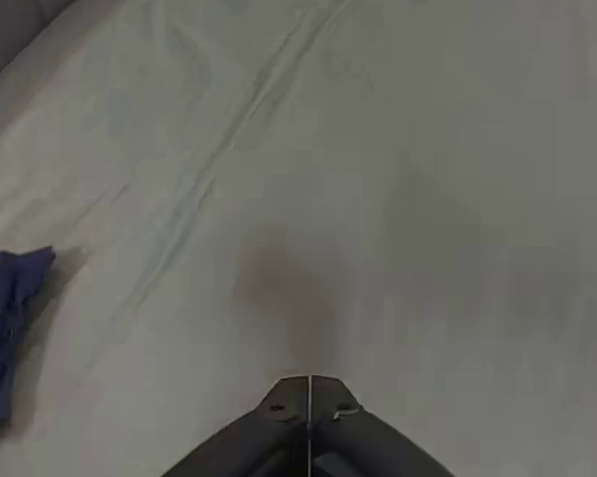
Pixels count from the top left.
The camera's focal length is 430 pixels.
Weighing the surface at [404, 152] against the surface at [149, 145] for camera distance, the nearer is the surface at [404, 152].
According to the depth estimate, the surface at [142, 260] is 308 millimetres from the camera.
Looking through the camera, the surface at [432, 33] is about 391 millimetres away.
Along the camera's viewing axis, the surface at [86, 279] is 309 millimetres out.
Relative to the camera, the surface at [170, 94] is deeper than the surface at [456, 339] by 187 millimetres.
